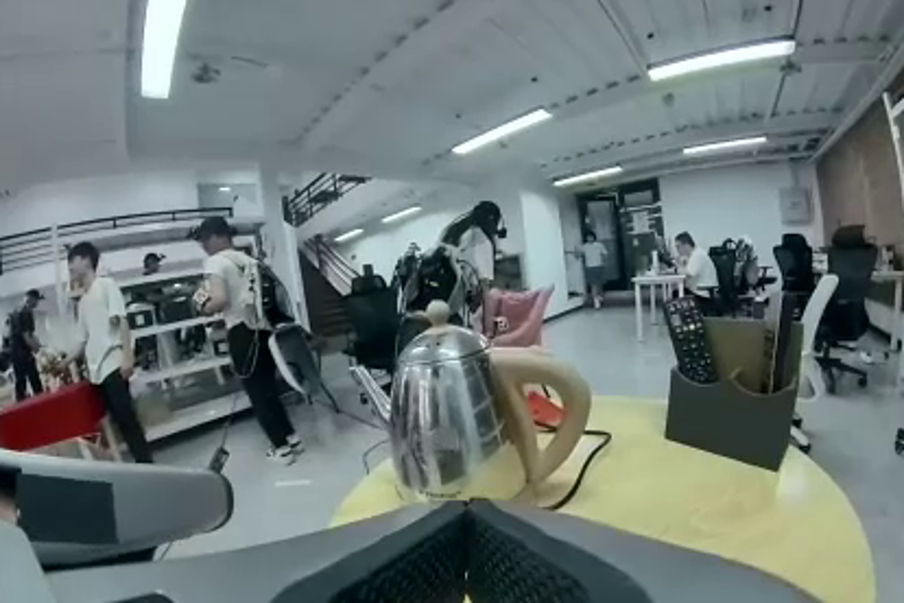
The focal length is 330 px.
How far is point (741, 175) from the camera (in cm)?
418.6
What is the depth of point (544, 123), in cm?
375.2
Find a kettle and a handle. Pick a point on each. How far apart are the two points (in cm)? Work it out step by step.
Kettle: at (464, 438), depth ≈ 29.1 cm
Handle: at (522, 368), depth ≈ 30.3 cm
Difference in the image plane ≈ 8.3 cm
Depth difference = 30.3 − 29.1 = 1.2 cm
Straight-line distance = √(difference in the image plane² + depth difference²) = √(8.3² + 1.2²) = 8.4 cm
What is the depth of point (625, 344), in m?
3.567
